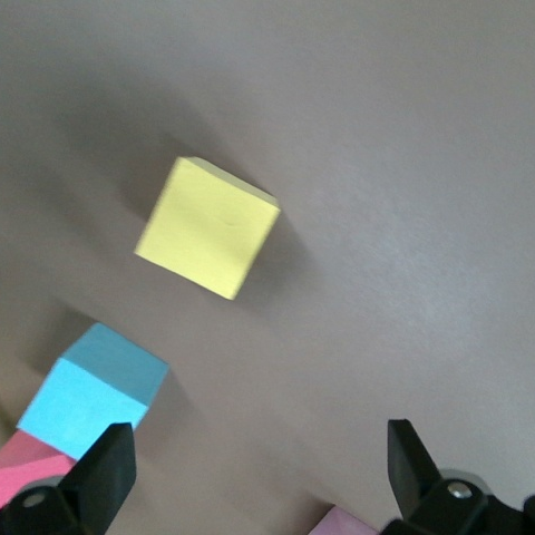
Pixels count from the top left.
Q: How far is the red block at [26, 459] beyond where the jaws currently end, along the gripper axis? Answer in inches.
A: 4.3
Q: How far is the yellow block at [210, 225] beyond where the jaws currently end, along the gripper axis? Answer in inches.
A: 3.4
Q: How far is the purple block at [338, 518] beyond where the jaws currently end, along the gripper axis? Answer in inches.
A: 6.7
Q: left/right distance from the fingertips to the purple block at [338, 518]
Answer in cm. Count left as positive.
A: -5.2
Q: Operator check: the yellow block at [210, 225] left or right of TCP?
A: left
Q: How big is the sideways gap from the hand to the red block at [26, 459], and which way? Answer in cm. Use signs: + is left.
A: 16.1
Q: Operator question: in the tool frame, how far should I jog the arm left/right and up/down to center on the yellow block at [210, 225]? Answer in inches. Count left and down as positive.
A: (1.3, -2.9)
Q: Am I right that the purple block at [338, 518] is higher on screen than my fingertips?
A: no
